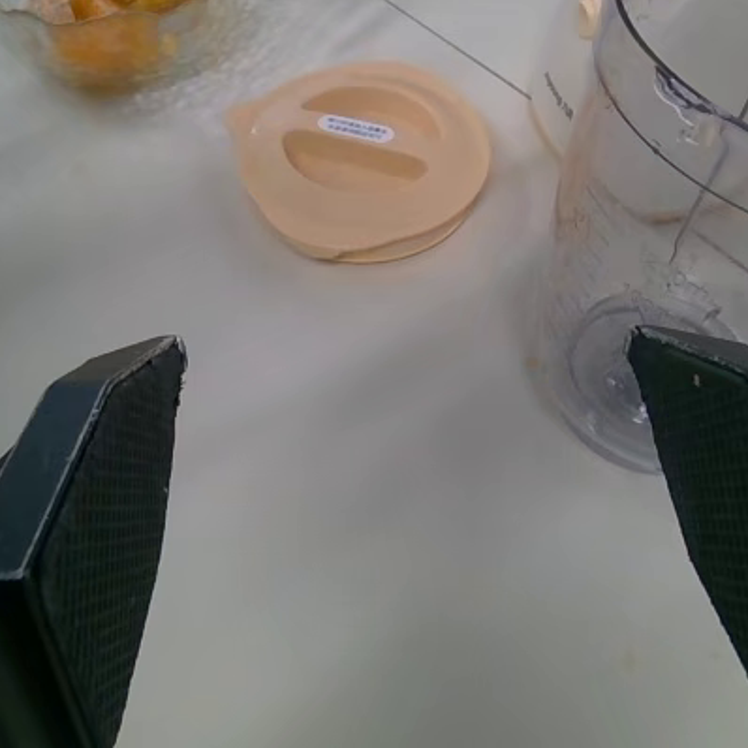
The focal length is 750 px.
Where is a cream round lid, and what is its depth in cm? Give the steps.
Position in the image: (365, 156)
Endpoints: (250, 195), (488, 130)
Span in pixels = sqrt((488 - 250)**2 + (195 - 130)**2) = 247 px
Physical span ~ 12.8 cm
Depth = focal length * physical span / span in pixels = 750 * 12.8 / 247 = 38.9 cm
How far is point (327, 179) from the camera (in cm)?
37.3
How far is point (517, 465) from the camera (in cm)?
29.5
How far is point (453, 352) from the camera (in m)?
0.328
